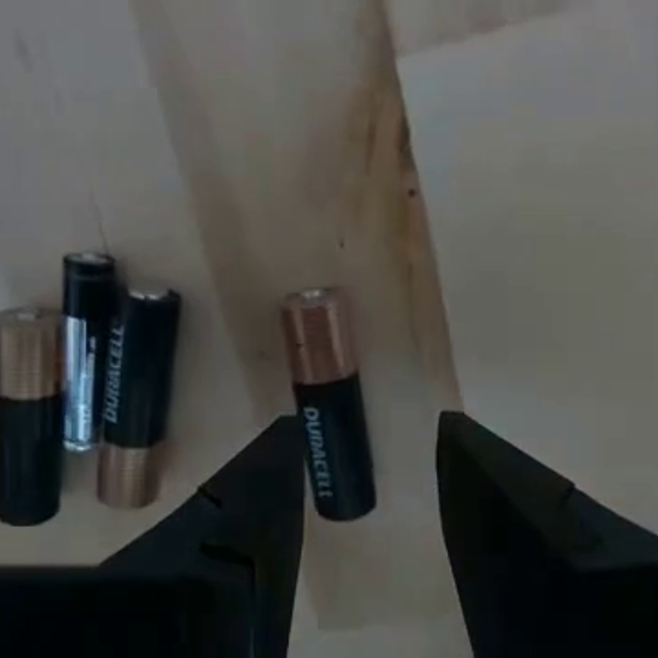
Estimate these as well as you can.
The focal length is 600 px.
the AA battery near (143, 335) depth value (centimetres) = 12
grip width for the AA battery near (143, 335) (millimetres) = 13
